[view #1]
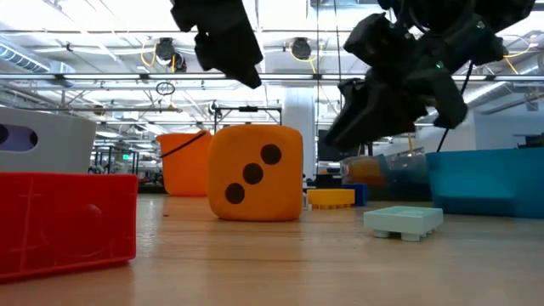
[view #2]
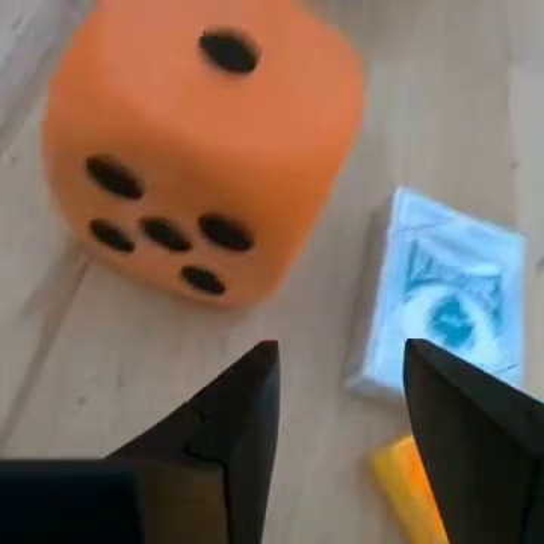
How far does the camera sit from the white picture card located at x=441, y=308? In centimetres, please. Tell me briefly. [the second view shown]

Approximately 19.3 centimetres.

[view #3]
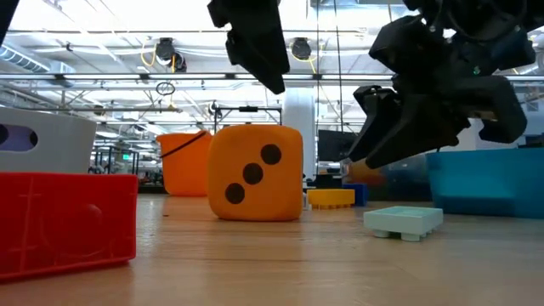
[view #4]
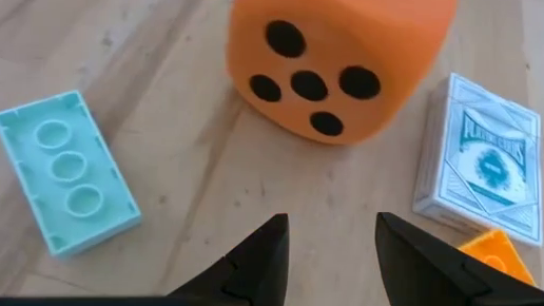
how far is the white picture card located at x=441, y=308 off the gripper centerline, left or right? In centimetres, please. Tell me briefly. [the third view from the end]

Estimate: 4.8 centimetres right.

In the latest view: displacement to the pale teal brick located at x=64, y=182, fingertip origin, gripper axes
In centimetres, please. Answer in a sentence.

10.0 centimetres left, 0.5 centimetres up and 2.4 centimetres forward to get there.

